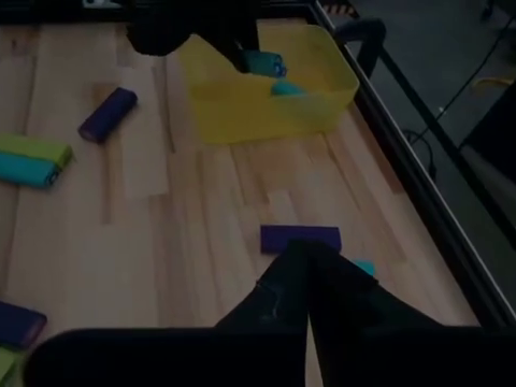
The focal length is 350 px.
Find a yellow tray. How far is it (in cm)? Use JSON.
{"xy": [242, 114], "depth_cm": 36.0}
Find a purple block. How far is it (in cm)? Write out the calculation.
Location: (277, 234)
Endpoints: (260, 239), (340, 239)
Apparent size = 340 - 260 = 80 px
Actual size ≈ 7.4 cm
Distance from the camera = focal length × actual size / apparent size = 350 × 7.4 / 80 = 32.4 cm
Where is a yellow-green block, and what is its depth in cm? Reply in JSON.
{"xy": [15, 144], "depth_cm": 33.5}
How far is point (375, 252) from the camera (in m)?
0.34
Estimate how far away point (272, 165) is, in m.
0.38
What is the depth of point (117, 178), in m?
0.35
